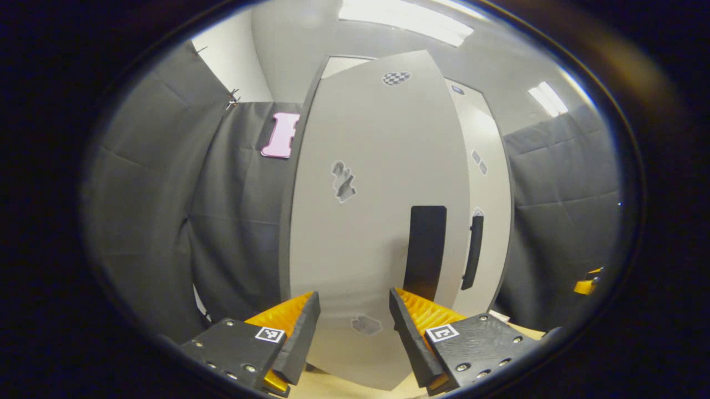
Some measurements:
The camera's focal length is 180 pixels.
How much distance separates the camera from the point at (264, 323) in centimeters? A rough figure will do. Just the number.
7
I'm checking: the point at (452, 323) further than 13 cm from the camera?
no
The point at (212, 250) is less than 100 cm from camera, true?
yes
Nearer to camera: the point at (413, 314), or the point at (231, 245)?
point at (413, 314)
Would the point at (242, 133) be more than 200 cm from the camera in this shot?
no
Depth of the point at (241, 149) from the viewer in centimeters? A rough figure will do. Just the number.
62
